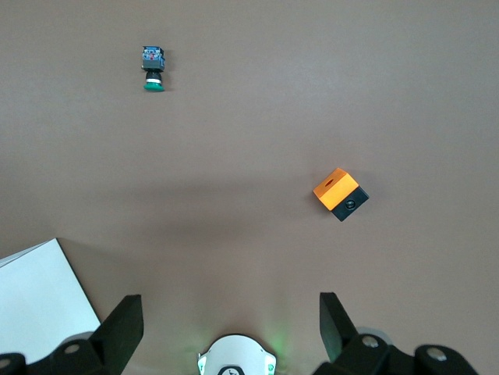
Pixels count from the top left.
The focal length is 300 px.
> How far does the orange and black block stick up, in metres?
0.08 m
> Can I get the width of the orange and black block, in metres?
0.09 m
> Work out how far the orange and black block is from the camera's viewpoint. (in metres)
0.57 m
